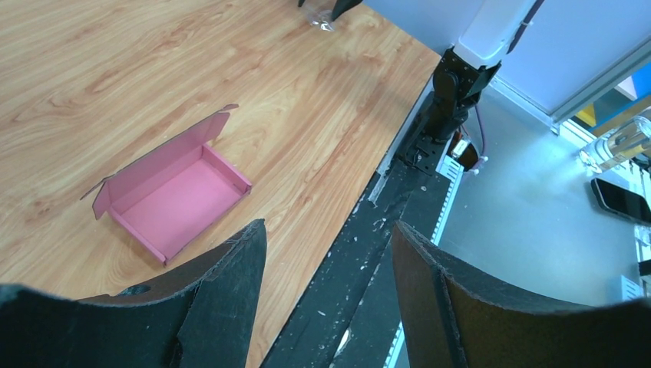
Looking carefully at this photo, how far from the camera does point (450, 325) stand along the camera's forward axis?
7.6 centimetres

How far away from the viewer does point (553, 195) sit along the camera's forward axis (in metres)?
0.623

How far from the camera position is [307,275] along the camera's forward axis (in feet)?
1.286

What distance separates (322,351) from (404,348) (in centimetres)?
10.0

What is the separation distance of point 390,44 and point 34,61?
0.580m

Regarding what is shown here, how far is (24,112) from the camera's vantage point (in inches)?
14.62

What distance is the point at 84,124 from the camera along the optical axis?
388mm

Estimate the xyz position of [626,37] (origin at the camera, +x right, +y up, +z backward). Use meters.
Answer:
(0.546, 0.276, -0.607)

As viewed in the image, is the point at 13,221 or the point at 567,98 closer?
the point at 13,221

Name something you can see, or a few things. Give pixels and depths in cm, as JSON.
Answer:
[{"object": "paper box", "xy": [173, 195], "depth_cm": 38.4}]

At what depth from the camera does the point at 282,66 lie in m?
0.548

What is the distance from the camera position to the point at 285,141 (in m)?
0.477

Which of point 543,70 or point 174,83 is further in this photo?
point 543,70

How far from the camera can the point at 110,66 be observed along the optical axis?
43.8 cm

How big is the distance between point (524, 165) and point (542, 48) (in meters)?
0.262

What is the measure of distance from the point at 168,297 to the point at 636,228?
0.882 meters

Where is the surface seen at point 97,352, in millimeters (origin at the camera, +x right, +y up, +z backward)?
(-33, -23, -46)

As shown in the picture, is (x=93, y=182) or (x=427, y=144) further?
(x=427, y=144)
